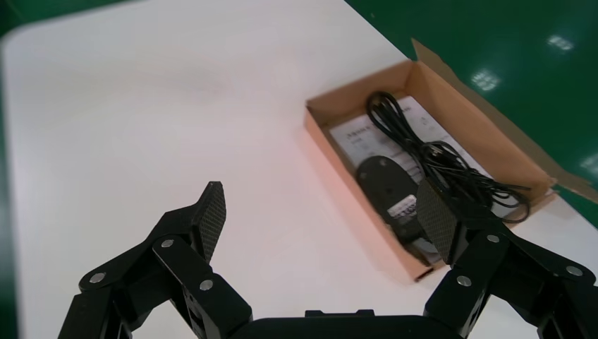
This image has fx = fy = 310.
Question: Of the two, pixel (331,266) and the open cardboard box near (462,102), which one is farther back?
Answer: The open cardboard box near (462,102)

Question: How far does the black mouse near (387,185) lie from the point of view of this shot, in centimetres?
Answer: 35.2 cm

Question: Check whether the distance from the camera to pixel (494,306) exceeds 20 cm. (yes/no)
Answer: Yes

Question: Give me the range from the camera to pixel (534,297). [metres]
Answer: 0.093 m

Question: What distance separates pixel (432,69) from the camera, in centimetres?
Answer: 42.8 cm

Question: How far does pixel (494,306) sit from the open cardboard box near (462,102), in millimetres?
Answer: 245 mm

